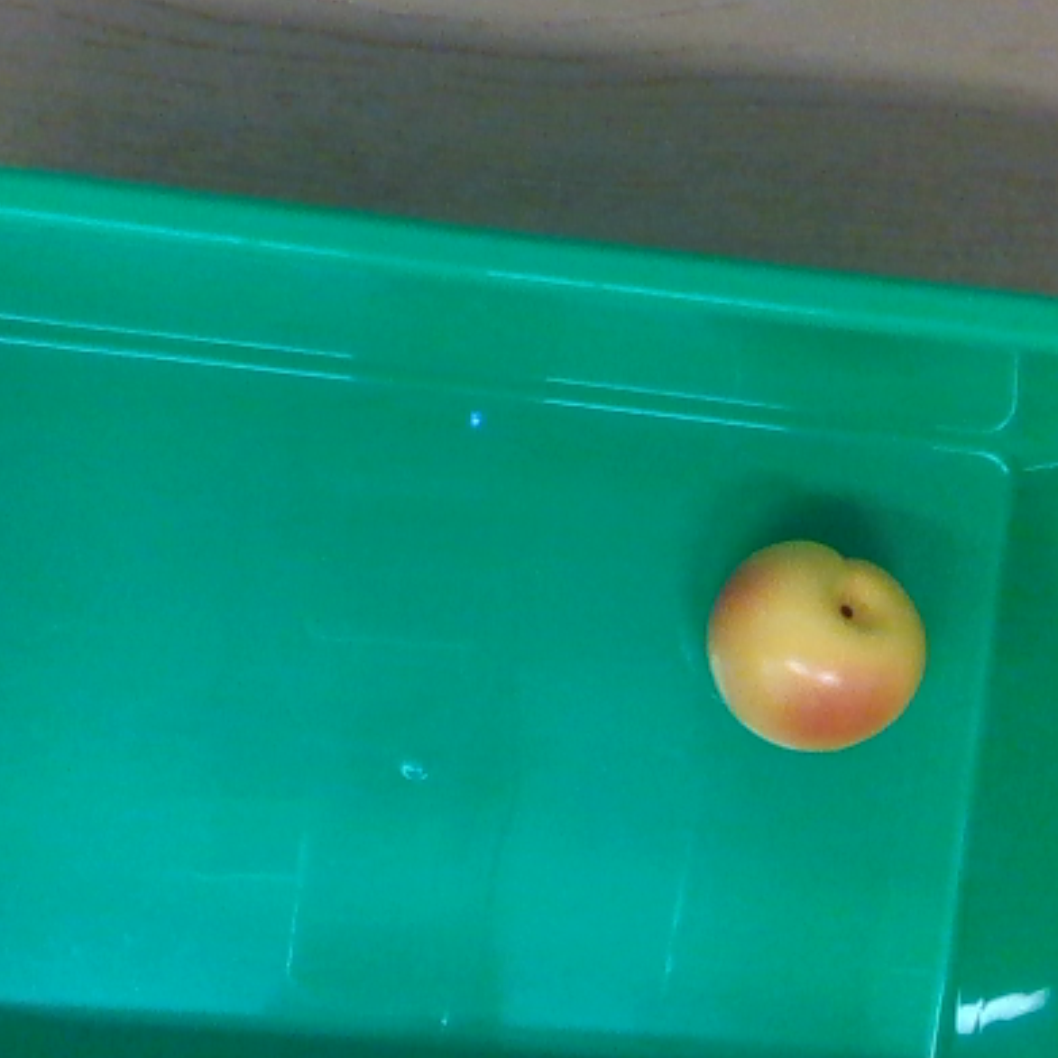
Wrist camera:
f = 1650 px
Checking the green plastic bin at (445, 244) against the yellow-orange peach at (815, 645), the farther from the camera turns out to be the yellow-orange peach.
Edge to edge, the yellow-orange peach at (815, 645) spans 60 millimetres.
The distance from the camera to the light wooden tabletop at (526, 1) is 489 millimetres.
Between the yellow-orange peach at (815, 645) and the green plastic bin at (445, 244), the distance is 161 millimetres.
